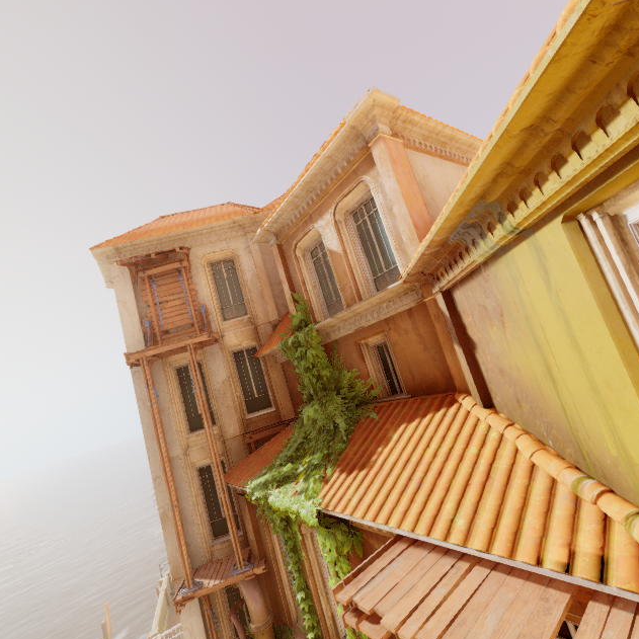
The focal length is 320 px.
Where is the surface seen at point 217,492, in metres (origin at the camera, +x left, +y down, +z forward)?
(3.81, 6.43, 12.05)

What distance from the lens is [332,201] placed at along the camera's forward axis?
9.06m

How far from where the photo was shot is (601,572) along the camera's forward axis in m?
2.89

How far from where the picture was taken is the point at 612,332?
2.81 meters

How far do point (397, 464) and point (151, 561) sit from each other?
2609 inches

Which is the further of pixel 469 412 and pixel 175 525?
pixel 175 525

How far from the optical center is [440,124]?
27.8 ft

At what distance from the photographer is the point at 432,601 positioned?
362cm

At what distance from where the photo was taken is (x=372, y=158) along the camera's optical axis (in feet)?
25.5

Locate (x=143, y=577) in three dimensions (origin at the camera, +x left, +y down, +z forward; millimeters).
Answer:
(26156, 38255, 48030)

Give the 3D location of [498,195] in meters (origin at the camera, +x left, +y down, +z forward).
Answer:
(-1.86, -1.29, 3.36)

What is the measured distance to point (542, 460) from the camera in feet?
13.6

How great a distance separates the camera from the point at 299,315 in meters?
10.3

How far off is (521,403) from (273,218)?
28.2 feet

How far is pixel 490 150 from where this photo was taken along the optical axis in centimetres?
265

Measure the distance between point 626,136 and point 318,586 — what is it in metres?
10.3

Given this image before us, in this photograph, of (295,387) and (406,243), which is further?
(295,387)

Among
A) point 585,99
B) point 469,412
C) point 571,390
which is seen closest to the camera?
point 585,99

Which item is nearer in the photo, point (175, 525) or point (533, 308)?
point (533, 308)

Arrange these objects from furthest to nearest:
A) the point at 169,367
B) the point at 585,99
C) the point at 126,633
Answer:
the point at 126,633 → the point at 169,367 → the point at 585,99

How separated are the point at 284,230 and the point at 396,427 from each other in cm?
719

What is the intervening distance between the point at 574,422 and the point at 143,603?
56.9 m

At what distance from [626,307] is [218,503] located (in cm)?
1322
